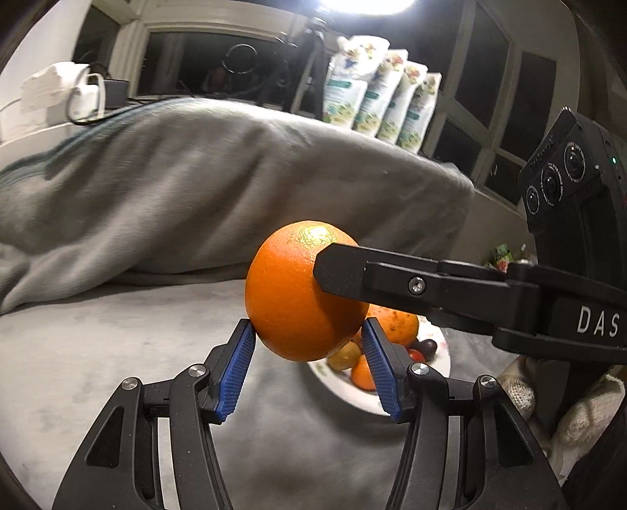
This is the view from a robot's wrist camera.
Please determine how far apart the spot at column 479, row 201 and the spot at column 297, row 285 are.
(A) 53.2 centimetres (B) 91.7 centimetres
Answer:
(A)
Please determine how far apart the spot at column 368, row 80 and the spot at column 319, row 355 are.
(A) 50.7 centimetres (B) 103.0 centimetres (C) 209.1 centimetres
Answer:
(A)
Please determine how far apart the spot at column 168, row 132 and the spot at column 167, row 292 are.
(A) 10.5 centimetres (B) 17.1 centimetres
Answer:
(B)
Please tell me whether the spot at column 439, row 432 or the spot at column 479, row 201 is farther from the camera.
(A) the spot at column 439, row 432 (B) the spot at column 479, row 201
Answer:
(B)
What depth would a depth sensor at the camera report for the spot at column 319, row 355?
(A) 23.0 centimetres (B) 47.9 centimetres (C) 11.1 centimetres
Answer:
(C)
